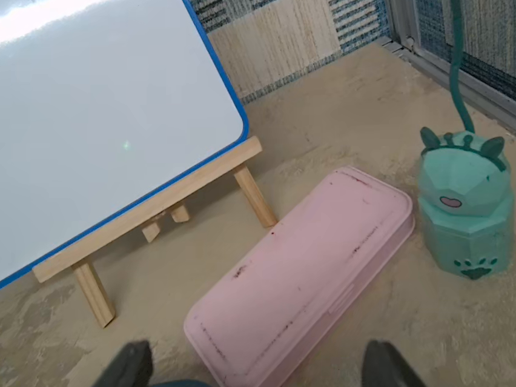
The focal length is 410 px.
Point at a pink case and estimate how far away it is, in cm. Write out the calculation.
Pixel: (257, 324)
Endpoints: (212, 374), (381, 182)
Size in the image = sqrt((381 - 212)**2 + (374 - 182)**2) = 256 px
Physical size ~ 19.9 cm
Depth = focal length * physical size / size in the image = 410 * 19.9 / 256 = 31.9 cm
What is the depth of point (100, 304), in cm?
38.6
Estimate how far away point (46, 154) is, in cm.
35.8
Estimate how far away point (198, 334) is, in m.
0.317
